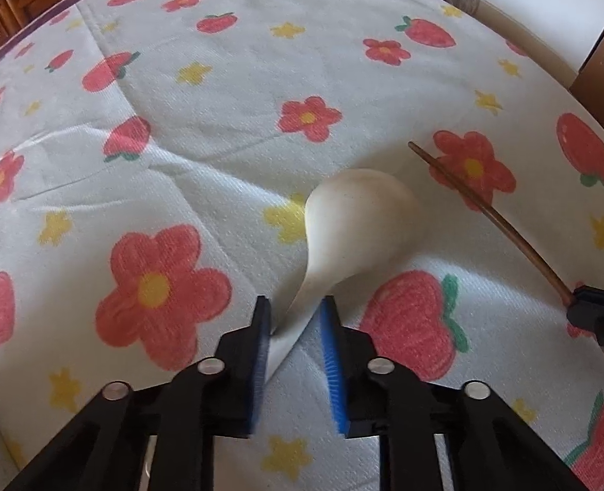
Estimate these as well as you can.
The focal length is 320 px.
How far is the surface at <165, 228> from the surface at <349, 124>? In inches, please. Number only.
4.5
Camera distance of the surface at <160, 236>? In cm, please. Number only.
14.3
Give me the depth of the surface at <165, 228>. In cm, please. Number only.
14.5
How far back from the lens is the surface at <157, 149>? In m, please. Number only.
0.162
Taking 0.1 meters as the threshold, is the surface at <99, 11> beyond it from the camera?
yes
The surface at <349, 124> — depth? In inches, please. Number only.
6.6
